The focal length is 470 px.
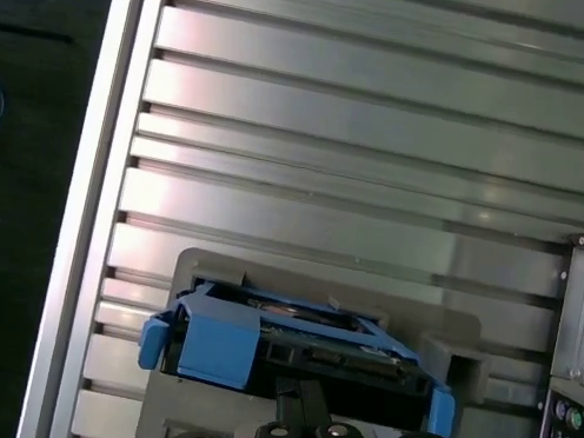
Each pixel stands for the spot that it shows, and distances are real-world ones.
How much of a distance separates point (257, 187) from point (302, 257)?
0.059 m

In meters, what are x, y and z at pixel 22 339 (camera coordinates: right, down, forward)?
(-0.650, 0.292, 1.091)

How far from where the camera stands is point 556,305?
1.127 feet

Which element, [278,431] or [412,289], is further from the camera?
[412,289]

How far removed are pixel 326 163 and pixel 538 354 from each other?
206mm

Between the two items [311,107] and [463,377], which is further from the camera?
[311,107]

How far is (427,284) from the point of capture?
33.6 cm

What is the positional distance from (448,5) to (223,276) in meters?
0.253

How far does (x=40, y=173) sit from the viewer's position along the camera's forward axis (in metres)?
1.108

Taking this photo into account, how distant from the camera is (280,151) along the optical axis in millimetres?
332

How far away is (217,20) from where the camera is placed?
33.0 centimetres

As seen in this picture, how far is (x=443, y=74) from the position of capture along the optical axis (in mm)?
341

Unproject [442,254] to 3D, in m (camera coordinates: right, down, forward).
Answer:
(0.107, 0.026, 0.337)

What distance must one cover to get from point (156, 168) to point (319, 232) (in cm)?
12.5

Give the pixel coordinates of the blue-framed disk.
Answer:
(250, 339)

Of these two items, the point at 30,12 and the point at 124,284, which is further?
the point at 30,12

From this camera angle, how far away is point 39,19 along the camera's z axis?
1.125 metres

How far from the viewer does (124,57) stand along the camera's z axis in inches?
12.95
